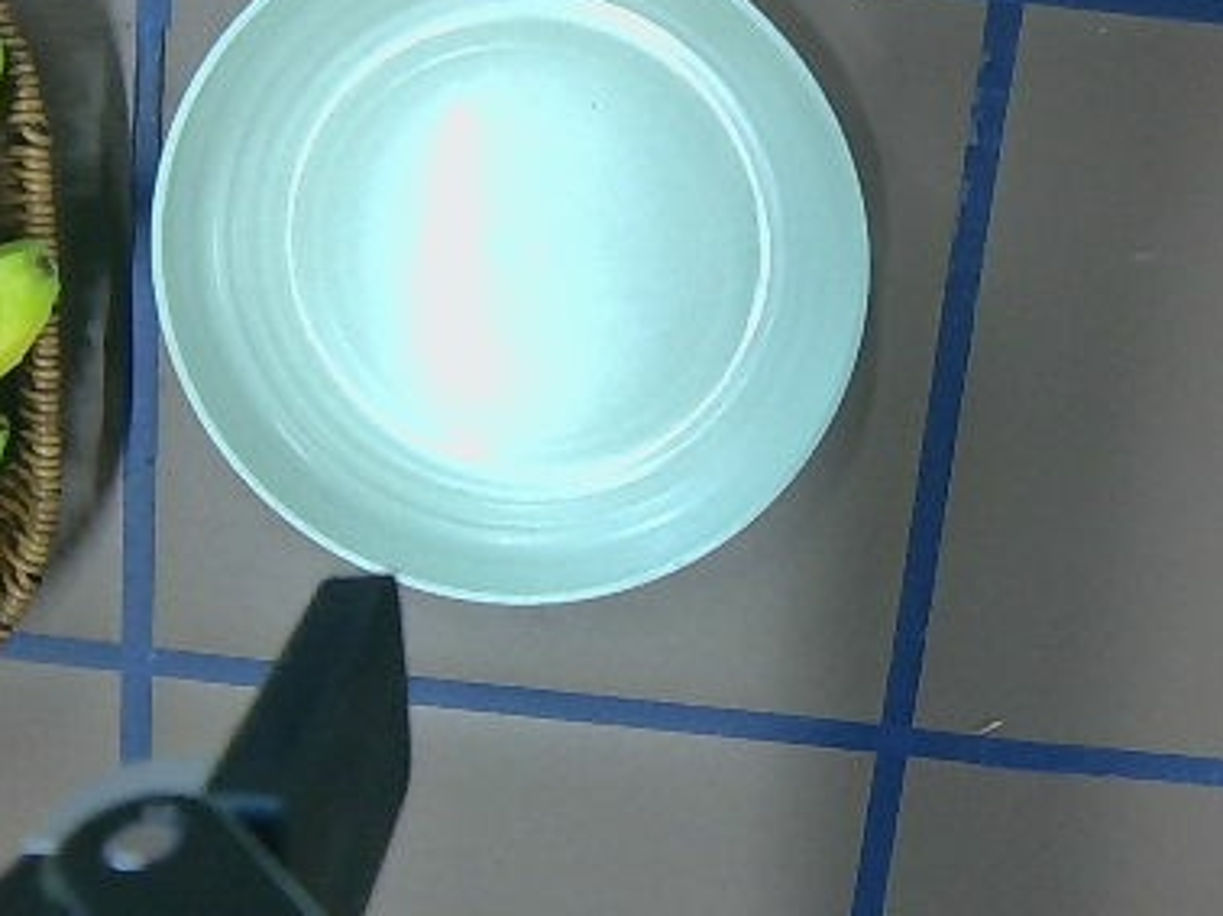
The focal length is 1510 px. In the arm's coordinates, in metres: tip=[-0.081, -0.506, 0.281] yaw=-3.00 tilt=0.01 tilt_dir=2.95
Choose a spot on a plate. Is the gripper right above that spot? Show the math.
Plate: at (516, 260)
Going straight down, the gripper lands at: (805, 180)
Error right in the image: about -0.083 m
Error up in the image: about -0.024 m
Image right, in the arm's axes = (cos(yaw), sin(yaw)) = (cos(-3.00), sin(-3.00)) = (-0.990, -0.141)
Image up, in the arm's axes = (-sin(yaw), cos(yaw)) = (0.141, -0.990)
Move = error right * image right + error up * image up = -0.083 * (-0.990, -0.141) + (-0.024) * (0.141, -0.990) = (0.079, 0.035) m
Target = tip + move = (-0.081, -0.506) + (0.079, 0.035) = (-0.002, -0.471) m
Distance to move = sqrt(0.079^2 + 0.035^2) = 0.086 m
Lined up (within 0.02 m)? 0.086 >= 0.02, so no
